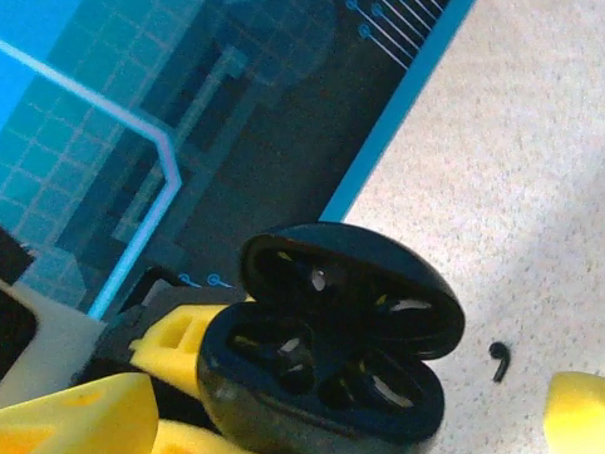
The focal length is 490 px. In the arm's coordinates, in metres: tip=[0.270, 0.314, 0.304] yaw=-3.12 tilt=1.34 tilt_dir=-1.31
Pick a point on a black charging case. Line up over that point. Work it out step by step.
Black charging case: pixel (316, 380)
Going straight down, the gripper lands at: (349, 398)
Error right in the picture ≈ 0.000 m
Error up in the picture ≈ 0.001 m
Picture right, in the arm's axes = (cos(yaw), sin(yaw)) = (cos(-3.12), sin(-3.12)) = (-1.000, -0.022)
Picture up, in the arm's axes = (-sin(yaw), cos(yaw)) = (0.022, -1.000)
Move = error right · picture right + error up · picture up = 0.000 · (-1.000, -0.022) + 0.001 · (0.022, -1.000) = (0.000, -0.001) m
Target = tip + move = (0.270, 0.314) + (0.000, -0.001) = (0.270, 0.313) m
Distance to move = √(0.000² + (-0.001)²) = 0.001 m
Lined up already (within 0.02 m)? 0.001 < 0.02, so yes
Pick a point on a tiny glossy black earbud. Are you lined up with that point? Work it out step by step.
Tiny glossy black earbud: pixel (497, 349)
Going straight down, the gripper lands at: (349, 398)
Error right in the picture ≈ -0.109 m (as if seen from straight overhead; perspective puts the point's pixel right of the landing spot)
Error up in the picture ≈ 0.166 m
Picture right, in the arm's axes = (cos(yaw), sin(yaw)) = (cos(-3.12), sin(-3.12)) = (-1.000, -0.022)
Picture up, in the arm's axes = (-sin(yaw), cos(yaw)) = (0.022, -1.000)
Move = error right · picture right + error up · picture up = -0.109 · (-1.000, -0.022) + 0.166 · (0.022, -1.000) = (0.113, -0.164) m
Target = tip + move = (0.270, 0.314) + (0.113, -0.164) = (0.383, 0.150) m
Distance to move = √(0.113² + (-0.164)²) = 0.199 m
Lined up (within 0.02 m)? 0.199 ≥ 0.02, so no
